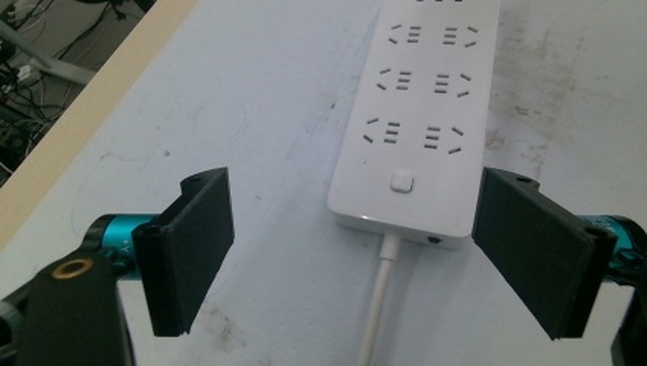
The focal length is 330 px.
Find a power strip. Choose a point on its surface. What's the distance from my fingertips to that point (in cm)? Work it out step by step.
Where the fingertips would meet: at (351, 204), depth ≈ 11.4 cm
Power strip: at (415, 115), depth ≈ 21.6 cm
Forward = object depth - fingertip depth = 21.6 - 11.4 = 10.2 cm
Right of the fingertips ≈ 5.0 cm
Down from the fingertips ≈ -5.2 cm
Total distance = √(forward² + right² + down²) = √(10.2² + 5.0² + (-5.2)²) = 12.5 cm
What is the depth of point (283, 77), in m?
0.292
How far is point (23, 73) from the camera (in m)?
1.444
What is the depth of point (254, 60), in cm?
30.8
